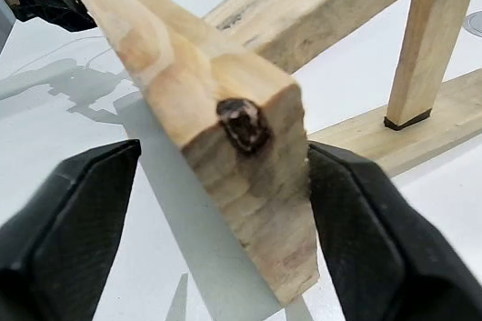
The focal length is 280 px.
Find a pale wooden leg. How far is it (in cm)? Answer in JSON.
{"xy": [439, 3], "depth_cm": 13.7}
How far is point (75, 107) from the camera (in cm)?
31.8
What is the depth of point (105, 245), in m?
0.076
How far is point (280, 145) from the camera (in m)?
0.070
